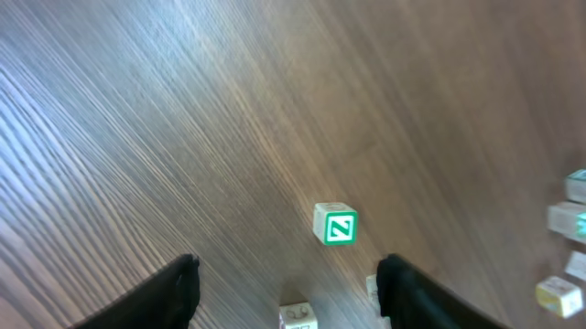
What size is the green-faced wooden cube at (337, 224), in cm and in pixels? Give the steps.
Actual size ≈ 4.0 cm
Edges: (313, 224), (357, 224)
Apparent size = 357 - 313 = 44 px
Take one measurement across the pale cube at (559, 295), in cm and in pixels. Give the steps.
Actual size ≈ 4.1 cm
Edges: (552, 311), (567, 281)
Apparent size = √((567 - 552)² + (311 - 281)²) = 34 px
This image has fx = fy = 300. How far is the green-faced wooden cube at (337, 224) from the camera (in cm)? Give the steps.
Distance = focal length × actual size / apparent size = 300 × 4.0 / 44 = 27.3 cm
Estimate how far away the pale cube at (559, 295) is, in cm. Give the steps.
Distance = focal length × actual size / apparent size = 300 × 4.1 / 34 = 36.2 cm
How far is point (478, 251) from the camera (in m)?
0.345
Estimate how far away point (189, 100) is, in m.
0.245
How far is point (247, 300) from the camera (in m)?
0.282
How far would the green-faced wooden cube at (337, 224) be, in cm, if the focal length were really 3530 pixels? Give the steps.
Distance = focal length × actual size / apparent size = 3530 × 4.0 / 44 = 320.9 cm
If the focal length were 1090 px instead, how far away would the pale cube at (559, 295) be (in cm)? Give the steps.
Distance = focal length × actual size / apparent size = 1090 × 4.1 / 34 = 131.4 cm
